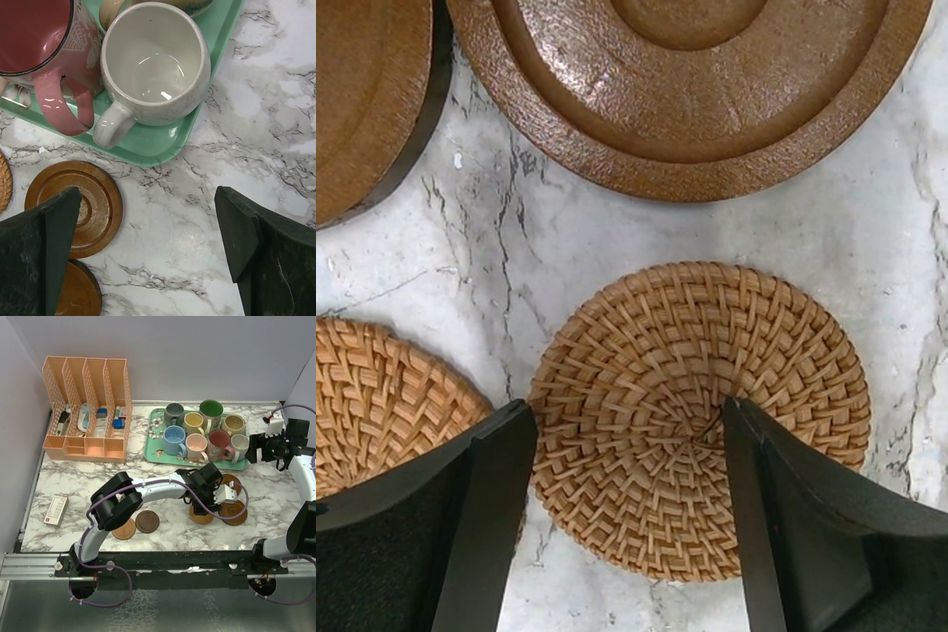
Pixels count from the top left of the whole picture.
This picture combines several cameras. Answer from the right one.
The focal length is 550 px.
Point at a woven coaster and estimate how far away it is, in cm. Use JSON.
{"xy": [701, 413], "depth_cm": 15.1}
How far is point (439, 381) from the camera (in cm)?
15.1
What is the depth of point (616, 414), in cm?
15.1
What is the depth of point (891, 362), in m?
0.154
